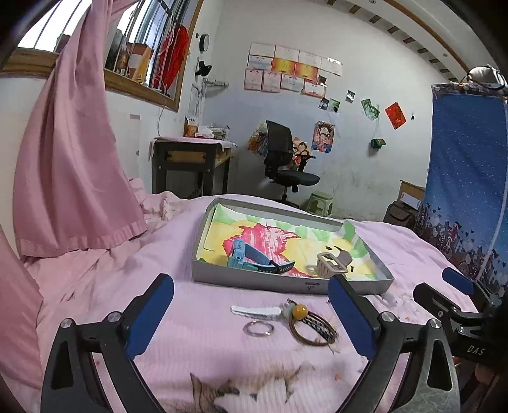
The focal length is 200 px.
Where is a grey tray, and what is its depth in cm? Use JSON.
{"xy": [254, 281], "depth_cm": 24.7}
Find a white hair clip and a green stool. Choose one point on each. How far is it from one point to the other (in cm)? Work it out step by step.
White hair clip: at (254, 310), depth ≈ 21.3 cm
Green stool: at (320, 204), depth ≈ 209.0 cm
Difference in the image plane ≈ 83.1 cm
Depth difference = 209.0 − 21.3 = 187.7 cm
Straight-line distance = √(difference in the image plane² + depth difference²) = √(83.1² + 187.7²) = 205.3 cm
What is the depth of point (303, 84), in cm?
181.1
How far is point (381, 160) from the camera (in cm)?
211.2
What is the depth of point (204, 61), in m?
1.48
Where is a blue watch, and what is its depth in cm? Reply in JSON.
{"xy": [254, 255], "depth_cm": 30.2}
